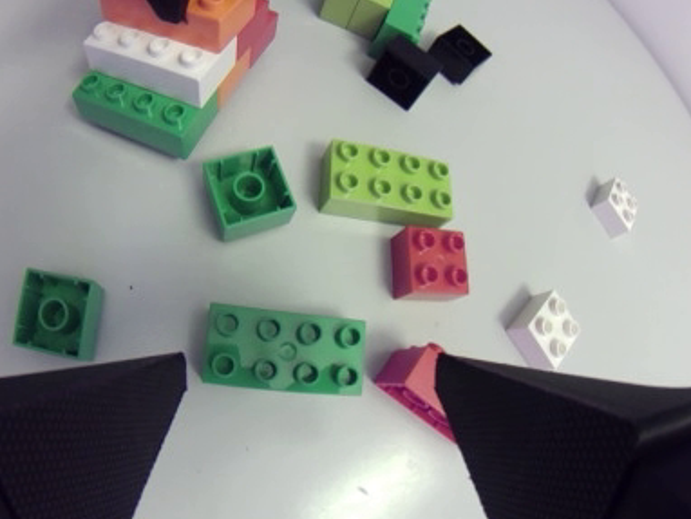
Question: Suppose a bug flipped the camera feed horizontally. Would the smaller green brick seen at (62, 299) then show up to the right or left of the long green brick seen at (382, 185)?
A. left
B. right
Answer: B.

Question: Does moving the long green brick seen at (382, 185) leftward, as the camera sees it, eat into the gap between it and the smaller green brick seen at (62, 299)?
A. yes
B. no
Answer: A.

